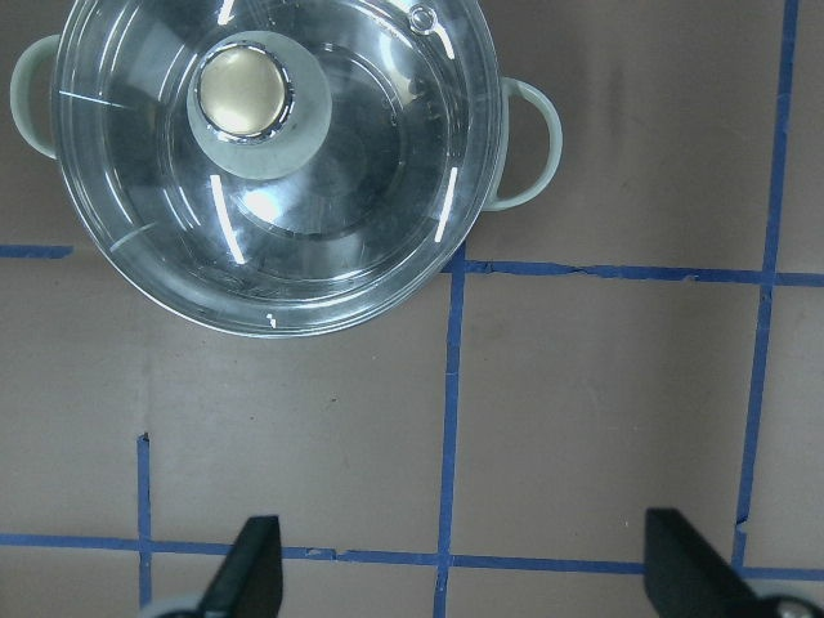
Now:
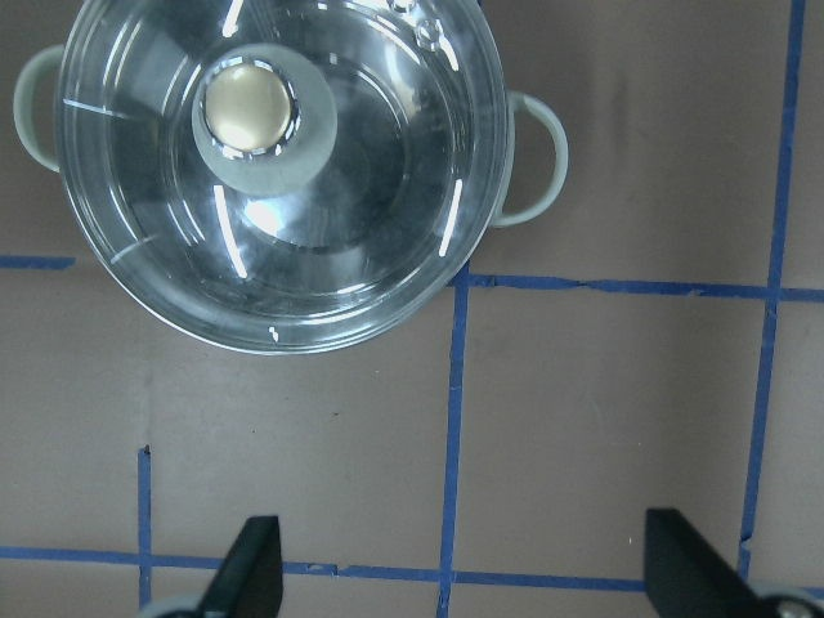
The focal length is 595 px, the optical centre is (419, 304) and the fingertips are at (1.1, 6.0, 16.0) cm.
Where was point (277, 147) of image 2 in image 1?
[271, 131]
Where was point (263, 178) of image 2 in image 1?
[258, 161]
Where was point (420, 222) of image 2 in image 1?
[416, 207]
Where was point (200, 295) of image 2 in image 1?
[196, 280]
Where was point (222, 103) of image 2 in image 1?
[216, 87]
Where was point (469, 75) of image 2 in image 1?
[463, 62]
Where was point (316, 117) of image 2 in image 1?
[310, 102]
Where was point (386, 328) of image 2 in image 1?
[382, 311]
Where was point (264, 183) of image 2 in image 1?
[259, 166]
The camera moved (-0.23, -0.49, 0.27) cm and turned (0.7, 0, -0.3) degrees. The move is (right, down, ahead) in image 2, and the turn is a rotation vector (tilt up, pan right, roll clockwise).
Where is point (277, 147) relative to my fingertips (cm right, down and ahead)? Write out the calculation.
Same point in image 1: (271, 131)
Lens distortion: small
Without the rotation = (271, 131) rotated by (-0.7, 0, 0.3) degrees = (272, 138)
Parallax in y = 138 − 147 = -9 px, too small to triangulate
Estimated depth ≈ 25.5 cm
Right of the camera = (x − centre x) × depth ÷ focal length = (277 − 419) × 25.5 ÷ 595 = -6.1 cm
Down from the camera = (y − centre y) × depth ÷ focal length = (147 − 304) × 25.5 ÷ 595 = -6.7 cm
Offset = (right, down, depth) − fingertips = (-6.1, -6.7, 25.5) − (1.1, 6.0, 16.0) = (-7.2, -12.7, 9.5) cm
Between the fingers? no
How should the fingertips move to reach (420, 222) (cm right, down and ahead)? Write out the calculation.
Same point in image 1: (416, 207)
Lens distortion: small
Without the rotation = (416, 207) rotated by (-0.7, 0, 0.3) degrees = (416, 214)
Parallax in y = 214 − 222 = -8 px, too small to triangulate
Estimated depth ≈ 40.1 cm
Right of the camera = (x − centre x) × depth ÷ focal length = (420 − 419) × 40.1 ÷ 595 = 0.1 cm
Down from the camera = (y − centre y) × depth ÷ focal length = (222 − 304) × 40.1 ÷ 595 = -5.5 cm
Offset = (right, down, depth) − fingertips = (0.1, -5.5, 40.1) − (1.1, 6.0, 16.0) = (-1.0, -11.5, 24.1) cm
Between the fingers? no
